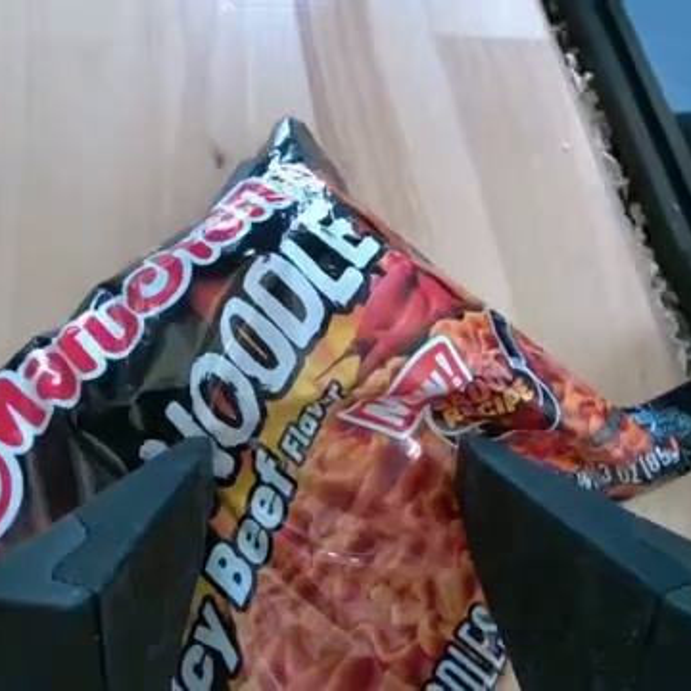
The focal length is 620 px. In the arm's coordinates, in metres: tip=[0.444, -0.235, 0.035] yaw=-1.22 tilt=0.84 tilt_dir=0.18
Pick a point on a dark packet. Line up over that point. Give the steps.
Dark packet: at (286, 384)
Where the gripper would land: (330, 460)
Gap right in the picture ≈ -0.008 m
Gap up in the picture ≈ 0.013 m
Picture right, in the arm's axes = (cos(yaw), sin(yaw)) = (cos(-1.22), sin(-1.22)) = (0.344, -0.939)
Picture up, in the arm's axes = (-sin(yaw), cos(yaw)) = (0.939, 0.344)
Move = gap right · picture right + gap up · picture up = -0.008 · (0.344, -0.939) + 0.013 · (0.939, 0.344) = (0.009, 0.012) m
New position = tip + move = (0.444, -0.235) + (0.009, 0.012) = (0.453, -0.223) m
Length of the move = √(0.009² + 0.012²) = 0.015 m
Lined up to begin with (within 0.02 m)? 0.015 < 0.02, so yes
